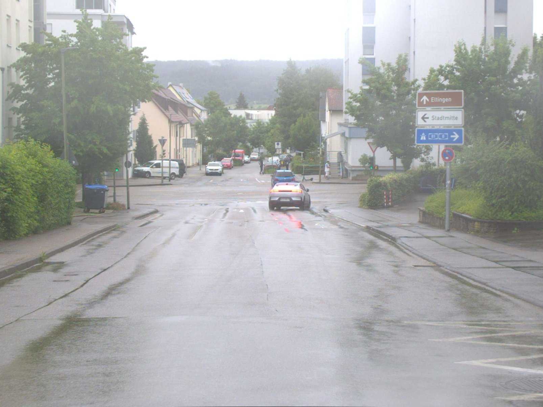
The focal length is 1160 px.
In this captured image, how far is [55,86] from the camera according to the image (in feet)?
203

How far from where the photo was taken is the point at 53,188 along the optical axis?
3403 cm

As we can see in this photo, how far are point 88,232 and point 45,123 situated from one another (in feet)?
95.8

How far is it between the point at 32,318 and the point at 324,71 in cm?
2176

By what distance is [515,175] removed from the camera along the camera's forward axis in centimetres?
3161

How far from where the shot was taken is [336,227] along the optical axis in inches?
1371

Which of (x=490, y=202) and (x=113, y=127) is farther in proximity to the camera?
(x=113, y=127)

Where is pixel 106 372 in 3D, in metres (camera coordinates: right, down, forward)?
(-1.38, 1.41, 9.78)

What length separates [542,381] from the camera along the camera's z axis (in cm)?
954

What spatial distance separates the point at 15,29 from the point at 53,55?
2.80 m

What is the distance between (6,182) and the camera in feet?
93.3

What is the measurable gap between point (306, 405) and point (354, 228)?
86.5ft

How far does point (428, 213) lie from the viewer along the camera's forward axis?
4210 cm

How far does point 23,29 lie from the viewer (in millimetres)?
62809

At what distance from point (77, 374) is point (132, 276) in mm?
10665

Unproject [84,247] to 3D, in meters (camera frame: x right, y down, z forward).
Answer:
(-4.64, 1.08, 28.88)

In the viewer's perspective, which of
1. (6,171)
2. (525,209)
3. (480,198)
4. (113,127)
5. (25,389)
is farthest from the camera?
(113,127)

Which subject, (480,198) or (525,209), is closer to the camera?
(525,209)

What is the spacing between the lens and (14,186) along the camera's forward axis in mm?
28762

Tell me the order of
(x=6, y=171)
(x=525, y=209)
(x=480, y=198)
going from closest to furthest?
(x=6, y=171), (x=525, y=209), (x=480, y=198)

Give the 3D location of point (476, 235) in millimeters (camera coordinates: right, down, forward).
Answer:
(5526, 869, 31321)

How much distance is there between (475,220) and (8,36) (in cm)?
3385

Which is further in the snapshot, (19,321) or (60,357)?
(19,321)
